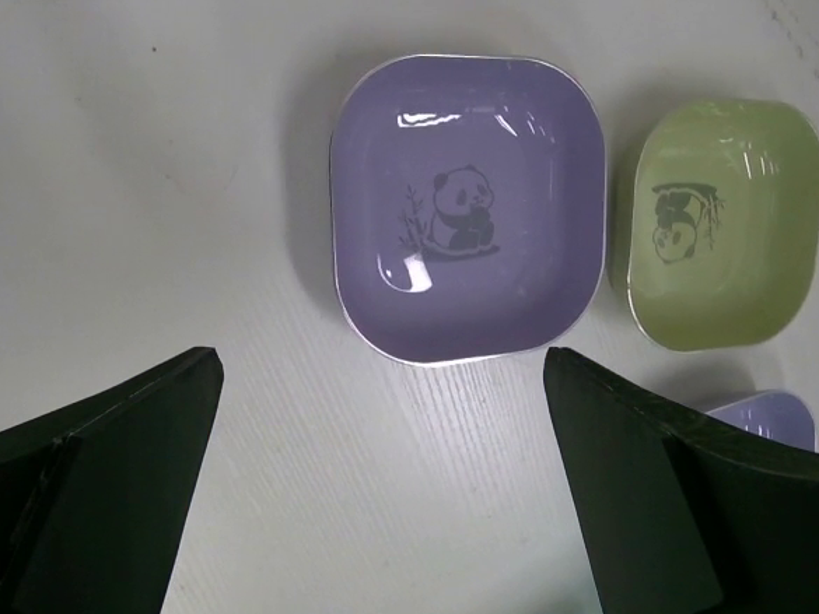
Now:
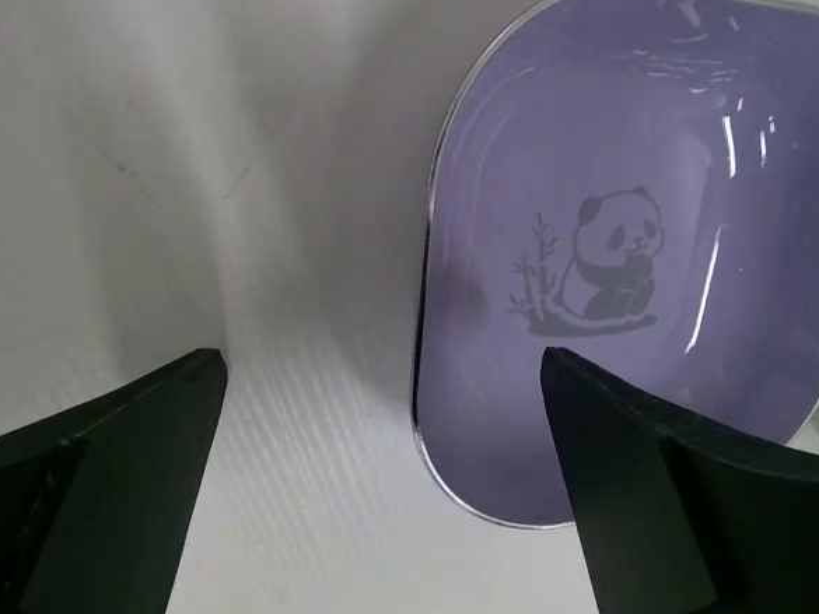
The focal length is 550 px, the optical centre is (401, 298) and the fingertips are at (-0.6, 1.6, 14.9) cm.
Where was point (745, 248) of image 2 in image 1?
[544, 198]
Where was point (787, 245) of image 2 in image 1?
[562, 190]
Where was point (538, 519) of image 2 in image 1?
[435, 360]
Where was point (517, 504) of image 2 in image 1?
[424, 353]
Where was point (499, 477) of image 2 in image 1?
[410, 339]
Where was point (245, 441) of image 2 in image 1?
[246, 336]
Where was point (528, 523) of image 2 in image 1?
[430, 363]
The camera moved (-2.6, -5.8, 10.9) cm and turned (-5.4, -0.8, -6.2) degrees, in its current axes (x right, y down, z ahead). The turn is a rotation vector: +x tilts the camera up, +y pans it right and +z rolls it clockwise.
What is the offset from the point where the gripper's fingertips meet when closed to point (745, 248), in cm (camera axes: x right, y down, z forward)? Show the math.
Match in image 1: (544, 198)
Lens distortion: small
Without the rotation = (544, 198) rotated by (5.4, 0.8, 6.2) degrees = (568, 160)
Disparity in x = 568 − 745 = -177 px
Pixels from centre = 568 − 401 = 167 px
Depth = (focal length × move right − pixels from centre × move ahead) ÷ disparity = (550 × (-2.6) − 167 × 10.9) ÷ (-177) = (-1430 − 1820.3) ÷ (-177) = -3250.3 ÷ (-177) = 18.4 cm
Right of the camera ≈ 11.7 cm
Down from the camera ≈ -1.7 cm
From the fingertips = (right, down, depth) − fingertips = (11.7, -1.7, 18.4) − (-0.6, 1.6, 14.9) = (12.3, -3.3, 3.5) cm
Would closing now pinch that exact spot? no
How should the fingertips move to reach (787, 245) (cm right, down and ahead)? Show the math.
Match in image 1: (562, 190)
Lens distortion: small
Without the rotation = (562, 190) rotated by (5.4, 0.8, 6.2) degrees = (588, 154)
Disparity in x = 588 − 787 = -199 px
Pixels from centre = 588 − 401 = 187 px
Depth = (focal length × move right − pixels from centre × move ahead) ÷ disparity = (550 × (-2.6) − 187 × 10.9) ÷ (-199) = (-1430 − 2038.3) ÷ (-199) = -3468.3 ÷ (-199) = 17.4 cm
Right of the camera ≈ 12.4 cm
Down from the camera ≈ -1.7 cm
From the fingertips = (right, down, depth) − fingertips = (12.4, -1.7, 17.4) − (-0.6, 1.6, 14.9) = (13.0, -3.3, 2.5) cm
Would closing now pinch that exact spot? no
